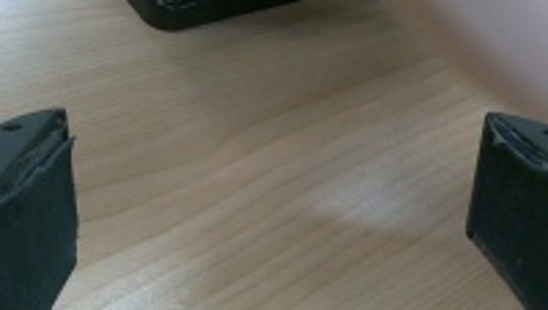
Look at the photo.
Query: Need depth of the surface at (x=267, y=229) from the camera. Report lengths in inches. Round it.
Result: The camera is 8 inches from the surface at (x=267, y=229).
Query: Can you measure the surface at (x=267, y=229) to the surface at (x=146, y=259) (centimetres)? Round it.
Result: Close to 4 centimetres.
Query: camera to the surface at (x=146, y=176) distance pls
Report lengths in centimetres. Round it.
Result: It's roughly 21 centimetres from the lens.
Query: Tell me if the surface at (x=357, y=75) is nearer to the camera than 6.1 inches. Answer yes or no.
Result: No
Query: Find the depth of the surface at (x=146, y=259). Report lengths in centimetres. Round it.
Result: 19 centimetres from the camera.
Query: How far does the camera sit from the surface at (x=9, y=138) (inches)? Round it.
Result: The camera is 4 inches from the surface at (x=9, y=138).
